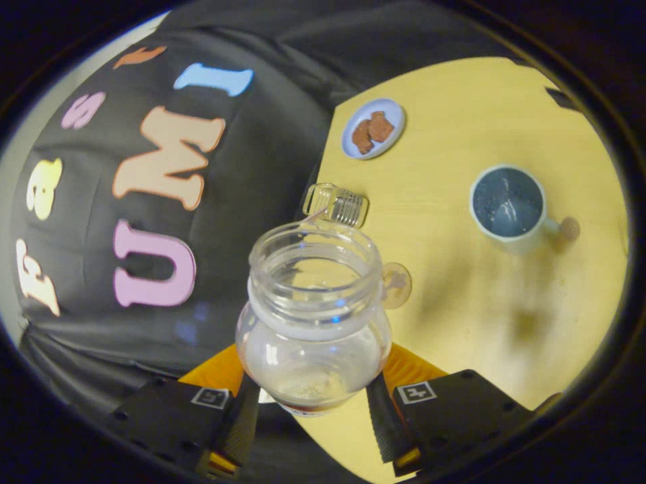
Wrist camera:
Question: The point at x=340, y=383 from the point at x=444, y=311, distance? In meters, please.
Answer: 0.250

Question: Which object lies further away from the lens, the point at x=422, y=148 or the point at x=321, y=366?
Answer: point at x=422, y=148

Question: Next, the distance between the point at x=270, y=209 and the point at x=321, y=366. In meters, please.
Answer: 0.669

